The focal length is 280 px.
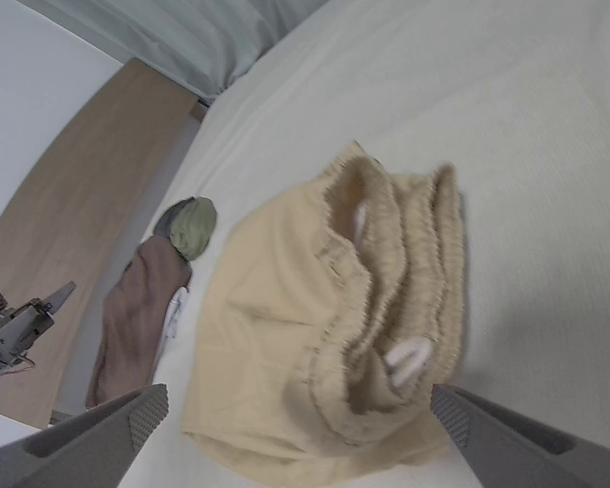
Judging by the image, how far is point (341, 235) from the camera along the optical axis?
0.549 feet

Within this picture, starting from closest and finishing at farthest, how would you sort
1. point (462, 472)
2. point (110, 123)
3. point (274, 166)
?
point (462, 472) < point (274, 166) < point (110, 123)

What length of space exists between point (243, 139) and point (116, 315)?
444mm

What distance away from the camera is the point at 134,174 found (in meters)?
0.98

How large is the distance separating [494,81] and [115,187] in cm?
113.0

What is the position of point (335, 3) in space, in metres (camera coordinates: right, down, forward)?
(0.102, -0.779, 0.752)

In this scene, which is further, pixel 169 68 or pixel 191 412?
pixel 169 68

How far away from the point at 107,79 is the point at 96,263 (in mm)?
869

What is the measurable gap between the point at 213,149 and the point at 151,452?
2.333ft

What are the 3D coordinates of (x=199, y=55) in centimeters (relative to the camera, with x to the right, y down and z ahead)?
(-47.4, -85.2, 109.7)

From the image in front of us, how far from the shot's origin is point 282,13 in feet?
3.09

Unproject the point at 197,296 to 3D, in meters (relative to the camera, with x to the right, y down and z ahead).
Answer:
(-0.160, 0.079, 0.407)

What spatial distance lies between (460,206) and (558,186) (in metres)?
0.06

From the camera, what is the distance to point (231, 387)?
20.8 cm

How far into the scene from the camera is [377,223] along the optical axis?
0.17 m

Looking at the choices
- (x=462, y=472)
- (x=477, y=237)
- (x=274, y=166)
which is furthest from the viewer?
(x=274, y=166)

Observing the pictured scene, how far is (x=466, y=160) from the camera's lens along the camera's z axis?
0.597ft

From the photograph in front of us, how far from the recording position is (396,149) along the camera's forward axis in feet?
0.78

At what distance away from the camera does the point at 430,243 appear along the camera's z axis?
0.15 metres

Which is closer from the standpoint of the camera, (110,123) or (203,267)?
(203,267)

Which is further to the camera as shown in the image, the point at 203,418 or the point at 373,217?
the point at 203,418

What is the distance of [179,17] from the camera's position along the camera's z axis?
37.16 inches

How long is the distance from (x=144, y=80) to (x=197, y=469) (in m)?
1.46
